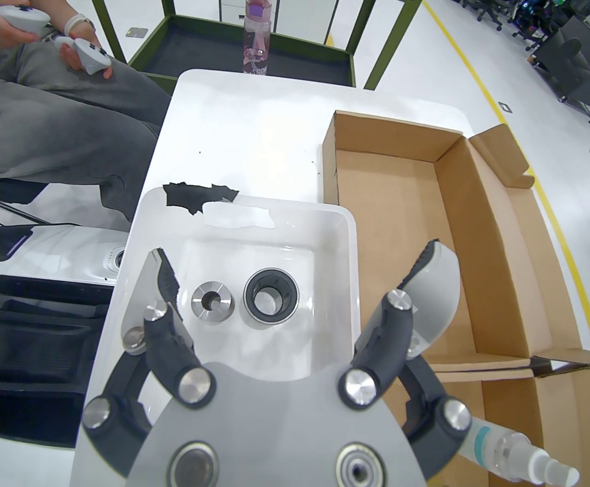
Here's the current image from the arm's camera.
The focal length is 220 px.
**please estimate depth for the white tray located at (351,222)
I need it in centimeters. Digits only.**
21

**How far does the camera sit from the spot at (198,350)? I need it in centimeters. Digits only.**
24

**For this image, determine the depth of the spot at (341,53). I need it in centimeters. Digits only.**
75

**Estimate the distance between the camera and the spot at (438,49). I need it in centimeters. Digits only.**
187

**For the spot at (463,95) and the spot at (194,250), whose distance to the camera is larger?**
spot at (463,95)

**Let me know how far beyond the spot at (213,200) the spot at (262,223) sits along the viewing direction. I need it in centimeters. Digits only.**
4

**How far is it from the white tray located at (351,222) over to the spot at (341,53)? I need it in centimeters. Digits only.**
84

